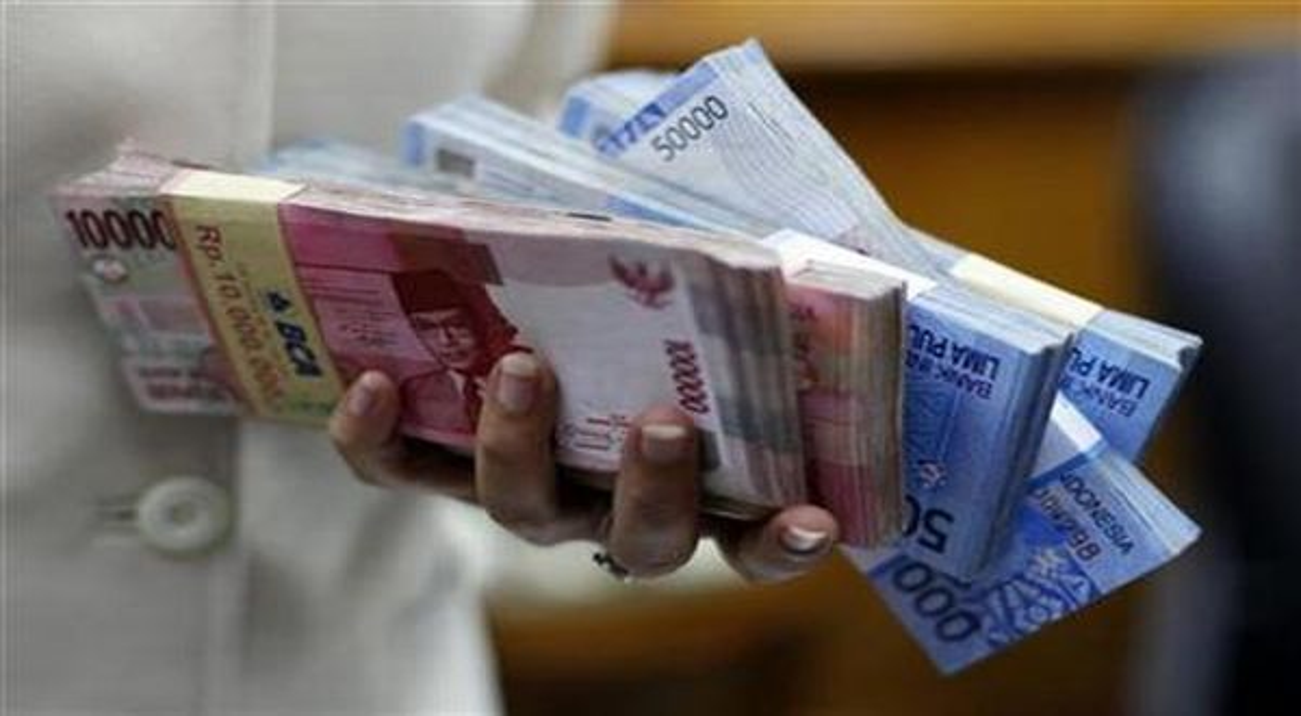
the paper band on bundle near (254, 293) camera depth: 68.3 centimetres.
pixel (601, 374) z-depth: 65.0 centimetres.
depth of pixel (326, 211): 65.1 centimetres.
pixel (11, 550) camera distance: 74.9 centimetres.
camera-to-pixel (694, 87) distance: 67.7 centimetres.
